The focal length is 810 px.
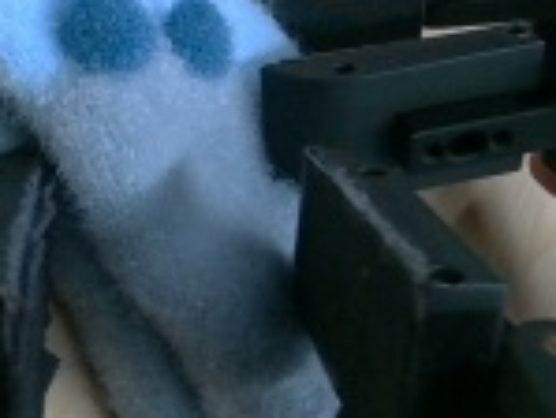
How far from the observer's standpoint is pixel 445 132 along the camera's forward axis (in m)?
0.124

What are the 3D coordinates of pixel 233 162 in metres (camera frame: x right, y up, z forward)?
(-0.007, 0.007, 0.118)

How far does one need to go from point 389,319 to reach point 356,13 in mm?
92

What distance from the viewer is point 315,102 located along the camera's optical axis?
0.118 metres

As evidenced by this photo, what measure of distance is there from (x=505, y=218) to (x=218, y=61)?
162 mm

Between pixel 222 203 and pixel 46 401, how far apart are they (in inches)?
1.40

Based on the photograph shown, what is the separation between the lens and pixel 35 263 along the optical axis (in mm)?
79

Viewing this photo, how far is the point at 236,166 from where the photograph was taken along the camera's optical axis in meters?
0.119

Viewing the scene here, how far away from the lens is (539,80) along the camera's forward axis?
129 millimetres

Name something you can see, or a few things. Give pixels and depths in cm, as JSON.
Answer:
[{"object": "greyish cuff", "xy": [192, 278], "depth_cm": 10.6}]

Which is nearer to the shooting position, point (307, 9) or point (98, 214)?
point (98, 214)

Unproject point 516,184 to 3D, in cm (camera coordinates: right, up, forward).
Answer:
(7.3, 0.8, 27.8)

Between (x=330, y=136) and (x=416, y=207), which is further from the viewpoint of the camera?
(x=330, y=136)

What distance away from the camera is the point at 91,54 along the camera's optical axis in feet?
0.329

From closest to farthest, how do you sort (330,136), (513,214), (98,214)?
(98,214)
(330,136)
(513,214)

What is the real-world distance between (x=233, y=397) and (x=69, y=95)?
45 millimetres

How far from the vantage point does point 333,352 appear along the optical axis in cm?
9.1

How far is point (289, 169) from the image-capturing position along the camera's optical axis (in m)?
0.127
